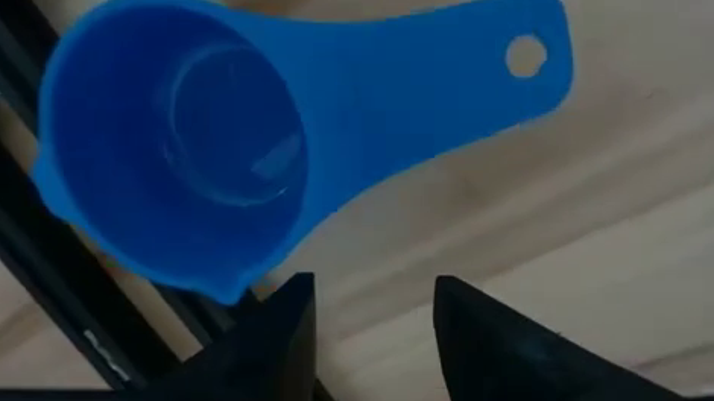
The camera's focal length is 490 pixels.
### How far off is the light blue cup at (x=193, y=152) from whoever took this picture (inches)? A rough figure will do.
It's roughly 7 in from the lens.

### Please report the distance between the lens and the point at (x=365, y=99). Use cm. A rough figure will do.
The point at (x=365, y=99) sits about 11 cm away.

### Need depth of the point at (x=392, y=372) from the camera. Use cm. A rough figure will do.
Roughly 20 cm.

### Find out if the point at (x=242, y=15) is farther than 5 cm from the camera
Yep

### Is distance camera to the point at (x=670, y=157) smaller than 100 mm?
Nope

